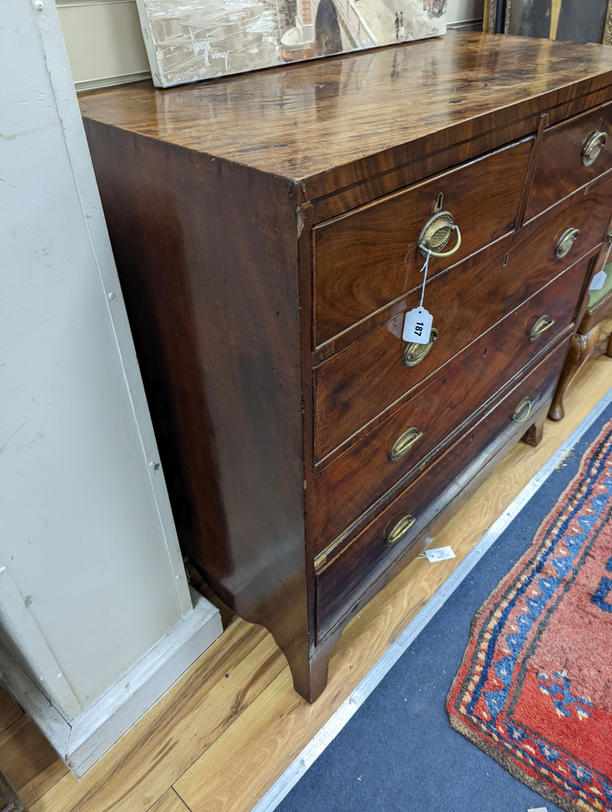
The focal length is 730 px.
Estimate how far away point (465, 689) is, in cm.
141.2
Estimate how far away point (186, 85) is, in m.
1.194
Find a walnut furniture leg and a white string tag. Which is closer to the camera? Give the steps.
Walnut furniture leg: at (572, 368), depth ≈ 188.6 cm
White string tag: at (418, 317), depth ≈ 107.1 cm
Depths: 107.1 < 188.6
Closer to the camera: white string tag
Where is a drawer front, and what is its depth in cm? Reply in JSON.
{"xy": [426, 498], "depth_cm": 142.9}
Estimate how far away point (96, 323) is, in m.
1.035
